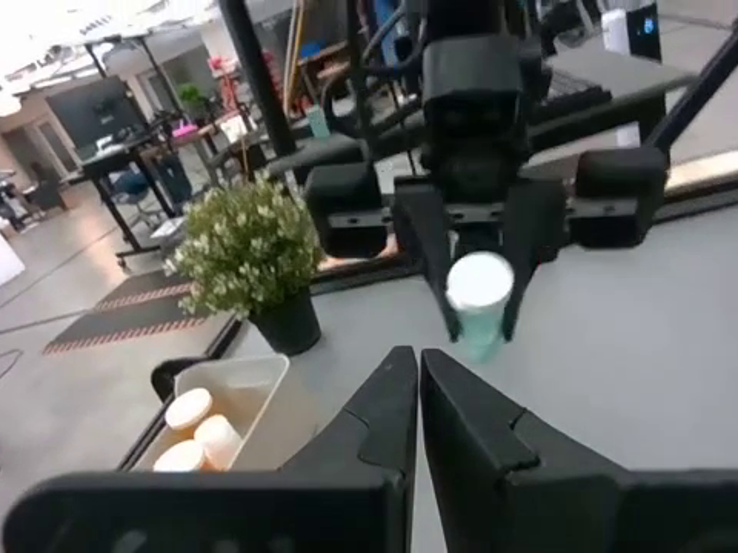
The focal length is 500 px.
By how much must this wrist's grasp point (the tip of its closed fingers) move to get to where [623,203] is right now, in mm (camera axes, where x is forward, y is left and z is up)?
(149, -122, 58)

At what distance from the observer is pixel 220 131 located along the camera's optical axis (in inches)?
175.36

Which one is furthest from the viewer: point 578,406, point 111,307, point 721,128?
point 111,307

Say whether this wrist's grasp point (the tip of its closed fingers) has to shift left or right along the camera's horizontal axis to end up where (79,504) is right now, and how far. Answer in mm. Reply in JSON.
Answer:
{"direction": "left", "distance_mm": 32}

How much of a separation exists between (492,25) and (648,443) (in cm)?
29.8

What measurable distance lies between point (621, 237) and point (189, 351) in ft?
8.54

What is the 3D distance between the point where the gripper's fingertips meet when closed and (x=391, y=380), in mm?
24

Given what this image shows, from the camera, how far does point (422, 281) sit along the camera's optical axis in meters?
0.66

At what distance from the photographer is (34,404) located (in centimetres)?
271.5

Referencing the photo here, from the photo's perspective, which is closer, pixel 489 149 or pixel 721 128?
pixel 489 149

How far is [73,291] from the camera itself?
4.20 metres

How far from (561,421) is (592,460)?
0.36m

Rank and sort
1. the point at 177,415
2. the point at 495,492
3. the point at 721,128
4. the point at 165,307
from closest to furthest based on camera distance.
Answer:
the point at 495,492
the point at 177,415
the point at 721,128
the point at 165,307

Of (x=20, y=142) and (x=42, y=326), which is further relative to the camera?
(x=20, y=142)

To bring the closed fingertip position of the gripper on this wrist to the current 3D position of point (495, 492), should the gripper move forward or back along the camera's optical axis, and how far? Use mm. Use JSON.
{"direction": "back", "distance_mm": 50}

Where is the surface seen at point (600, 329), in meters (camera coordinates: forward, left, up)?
(0.464, -0.218, -0.050)

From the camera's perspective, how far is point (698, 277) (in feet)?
1.57

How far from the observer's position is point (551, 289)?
1.793ft

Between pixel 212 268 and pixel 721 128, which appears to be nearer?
pixel 212 268

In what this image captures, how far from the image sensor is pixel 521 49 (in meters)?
0.23

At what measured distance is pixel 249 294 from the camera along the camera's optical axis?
0.53 m

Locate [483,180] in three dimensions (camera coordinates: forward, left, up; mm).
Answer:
(269, -62, 52)

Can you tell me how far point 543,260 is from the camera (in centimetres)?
27.5

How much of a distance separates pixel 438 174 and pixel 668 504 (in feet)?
0.83

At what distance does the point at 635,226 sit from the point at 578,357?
0.21 m

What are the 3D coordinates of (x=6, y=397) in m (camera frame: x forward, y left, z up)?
(2.916, 2.134, -0.712)

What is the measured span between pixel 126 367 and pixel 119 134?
2091 mm
